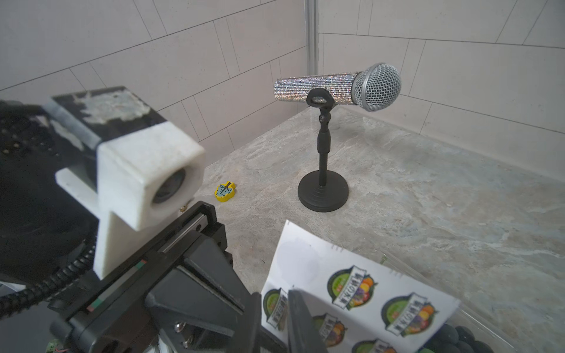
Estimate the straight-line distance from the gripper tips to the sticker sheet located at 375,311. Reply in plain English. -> Estimated at 4.3 centimetres.
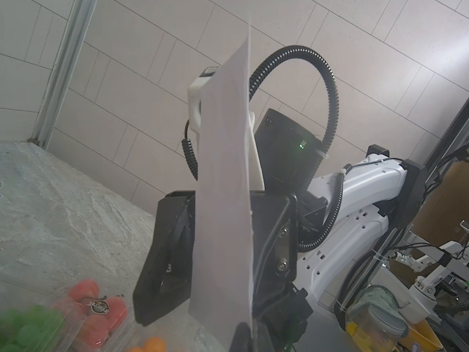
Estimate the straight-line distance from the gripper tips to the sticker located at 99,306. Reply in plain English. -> Estimated at 33.7 centimetres.
